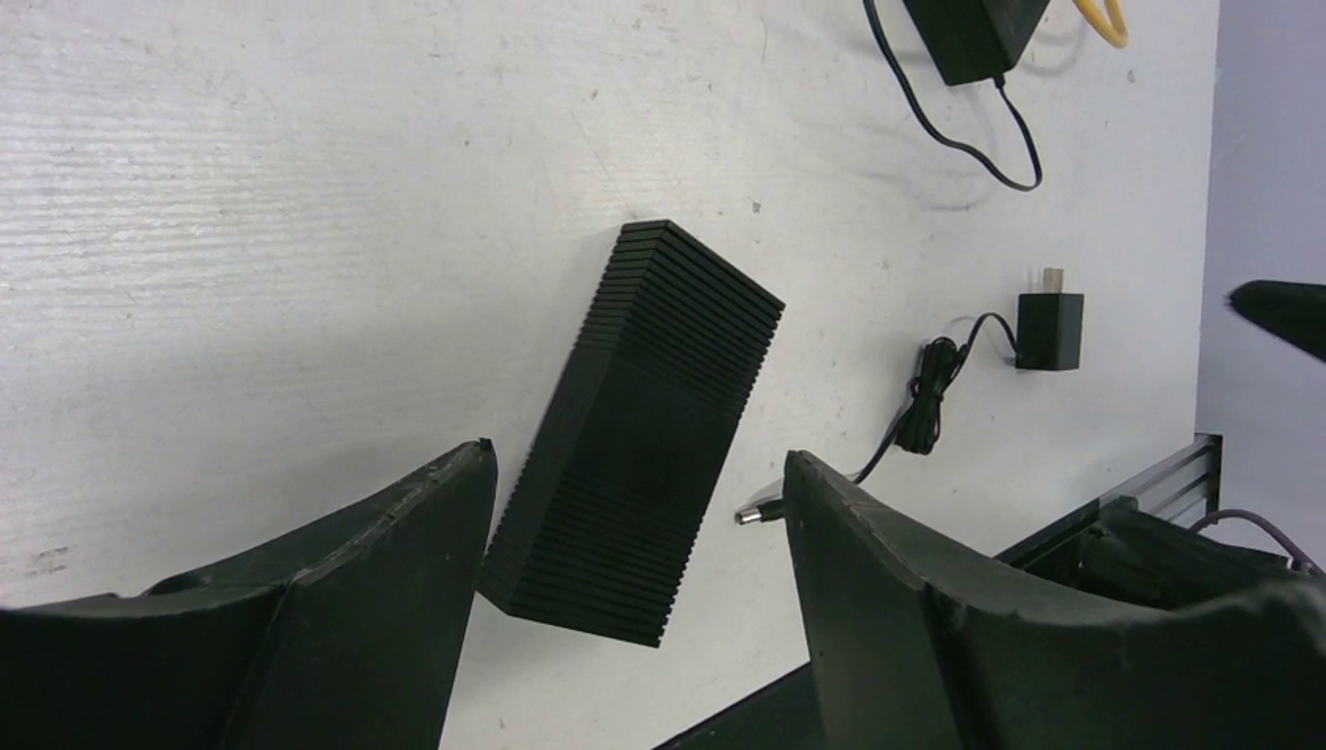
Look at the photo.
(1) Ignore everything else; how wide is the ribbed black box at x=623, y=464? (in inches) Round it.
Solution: 3 in
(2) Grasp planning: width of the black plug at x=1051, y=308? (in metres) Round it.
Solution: 0.04 m
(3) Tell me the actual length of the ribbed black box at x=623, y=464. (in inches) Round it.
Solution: 5 in
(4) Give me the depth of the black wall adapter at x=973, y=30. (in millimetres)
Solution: 323 mm
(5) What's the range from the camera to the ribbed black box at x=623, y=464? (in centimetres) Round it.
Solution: 23 cm
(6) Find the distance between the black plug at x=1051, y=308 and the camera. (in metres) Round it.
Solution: 0.41 m
